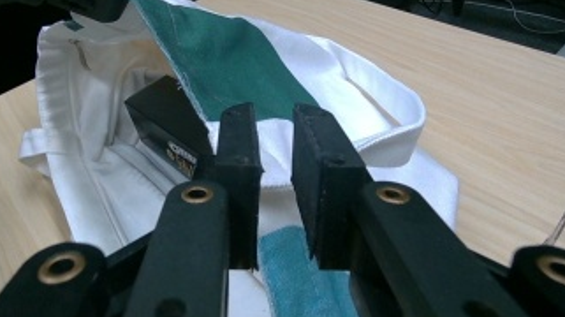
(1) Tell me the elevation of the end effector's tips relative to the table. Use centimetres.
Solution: 17.5 centimetres
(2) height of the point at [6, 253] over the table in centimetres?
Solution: 0.0 centimetres
